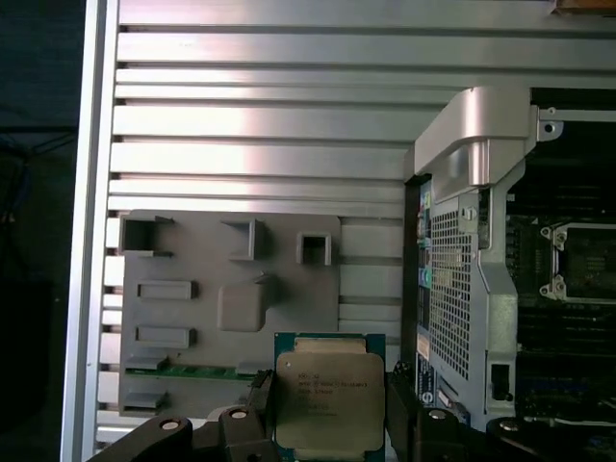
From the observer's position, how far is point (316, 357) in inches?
5.99

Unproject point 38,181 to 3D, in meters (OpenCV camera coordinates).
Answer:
(-0.890, -0.182, 1.253)

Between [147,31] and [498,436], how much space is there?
0.466 m

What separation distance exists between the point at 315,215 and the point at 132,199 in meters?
0.192

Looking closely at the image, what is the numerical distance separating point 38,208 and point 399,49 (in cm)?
130.9

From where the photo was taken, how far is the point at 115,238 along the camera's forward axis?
1.295 feet

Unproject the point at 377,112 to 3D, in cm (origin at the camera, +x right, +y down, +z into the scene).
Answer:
(7.2, -12.6, 38.8)

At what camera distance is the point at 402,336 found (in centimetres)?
36.1

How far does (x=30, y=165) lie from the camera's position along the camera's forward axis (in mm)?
1256

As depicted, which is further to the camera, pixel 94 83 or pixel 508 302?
pixel 94 83

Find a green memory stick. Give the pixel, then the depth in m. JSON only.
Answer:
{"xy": [193, 370], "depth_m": 0.367}

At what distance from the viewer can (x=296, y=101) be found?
1.287 feet

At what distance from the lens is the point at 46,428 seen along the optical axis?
47.91 inches

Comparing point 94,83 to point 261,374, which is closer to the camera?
point 261,374

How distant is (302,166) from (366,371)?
27.1cm

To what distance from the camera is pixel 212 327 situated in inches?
15.01

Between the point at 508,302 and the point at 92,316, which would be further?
the point at 92,316

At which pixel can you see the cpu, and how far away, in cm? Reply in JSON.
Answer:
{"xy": [329, 398], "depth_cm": 15.0}

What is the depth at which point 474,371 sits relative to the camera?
0.228 metres
